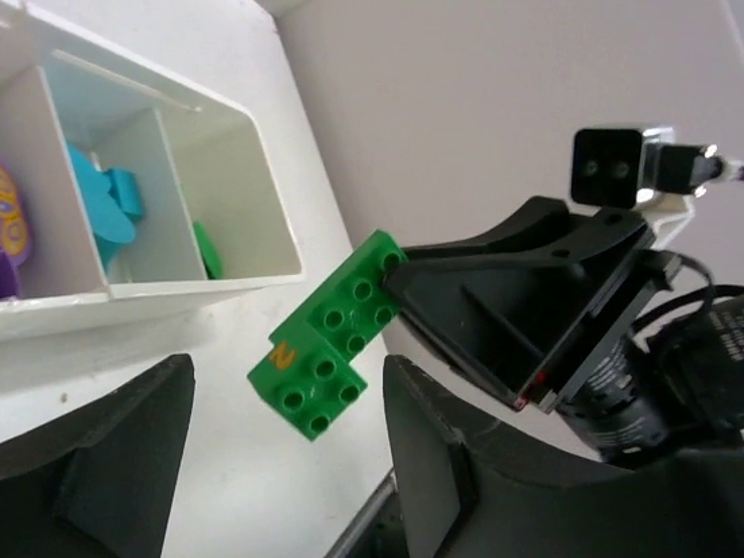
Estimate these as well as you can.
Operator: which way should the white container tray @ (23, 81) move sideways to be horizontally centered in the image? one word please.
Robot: Right
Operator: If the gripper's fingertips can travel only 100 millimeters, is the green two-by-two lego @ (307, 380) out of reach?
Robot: No
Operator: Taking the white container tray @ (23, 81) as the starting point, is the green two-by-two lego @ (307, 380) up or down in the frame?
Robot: Down
